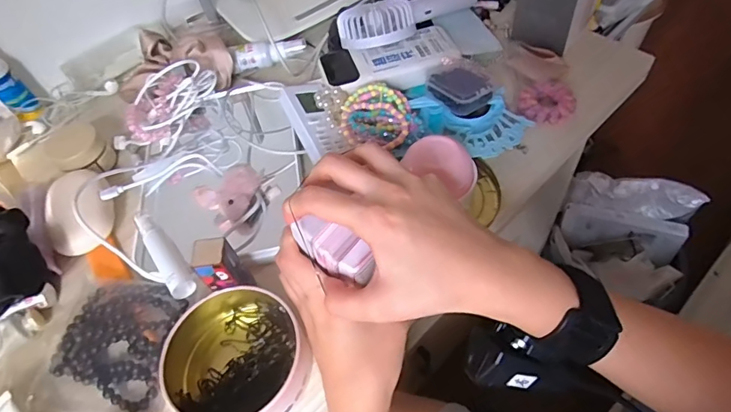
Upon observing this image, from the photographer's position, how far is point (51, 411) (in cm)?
33.7

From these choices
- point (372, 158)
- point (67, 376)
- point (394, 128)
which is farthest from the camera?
point (394, 128)

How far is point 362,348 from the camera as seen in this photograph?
0.30m

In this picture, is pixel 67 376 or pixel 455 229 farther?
pixel 67 376

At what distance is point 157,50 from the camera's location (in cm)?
50.9

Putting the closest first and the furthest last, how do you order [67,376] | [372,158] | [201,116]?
[372,158] → [67,376] → [201,116]

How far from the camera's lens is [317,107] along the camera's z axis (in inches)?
17.81

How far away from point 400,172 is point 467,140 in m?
0.16

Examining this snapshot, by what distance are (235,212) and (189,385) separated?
0.14 meters

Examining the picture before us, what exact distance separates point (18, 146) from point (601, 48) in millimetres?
627

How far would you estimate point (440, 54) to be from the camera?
47.9 centimetres

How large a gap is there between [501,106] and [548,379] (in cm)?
26.0

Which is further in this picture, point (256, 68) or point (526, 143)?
point (256, 68)

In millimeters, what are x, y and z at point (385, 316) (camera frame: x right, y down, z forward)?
(11, 63, 266)

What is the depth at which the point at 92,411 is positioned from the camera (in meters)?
0.34

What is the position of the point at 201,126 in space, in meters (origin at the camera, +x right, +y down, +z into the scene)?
(-0.181, -0.088, 0.515)

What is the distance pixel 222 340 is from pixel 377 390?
0.456ft

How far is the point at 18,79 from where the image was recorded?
1.654 feet

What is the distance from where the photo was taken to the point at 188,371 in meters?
0.35

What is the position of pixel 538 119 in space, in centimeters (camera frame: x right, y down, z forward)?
(16.5, -8.3, 44.8)

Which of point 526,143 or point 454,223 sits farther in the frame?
point 526,143

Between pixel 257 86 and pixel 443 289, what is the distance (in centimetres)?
32.0

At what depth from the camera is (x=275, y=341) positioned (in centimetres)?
35.4
